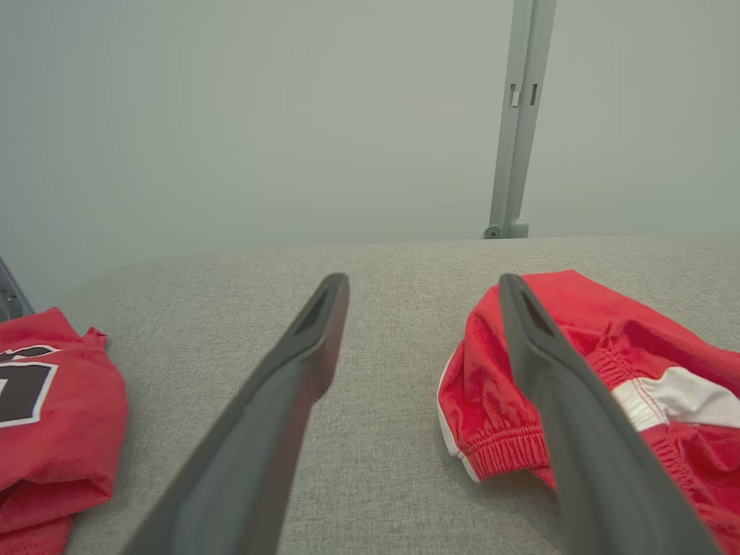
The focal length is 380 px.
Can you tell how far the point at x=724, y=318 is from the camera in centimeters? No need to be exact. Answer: Roughly 28 centimeters.
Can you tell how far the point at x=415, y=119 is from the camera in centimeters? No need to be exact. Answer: Roughly 63 centimeters.
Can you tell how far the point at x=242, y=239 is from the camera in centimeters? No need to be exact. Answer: Roughly 75 centimeters.
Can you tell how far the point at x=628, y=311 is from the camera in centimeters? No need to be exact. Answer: Roughly 22 centimeters.
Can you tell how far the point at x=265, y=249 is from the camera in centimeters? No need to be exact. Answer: Roughly 44 centimeters.
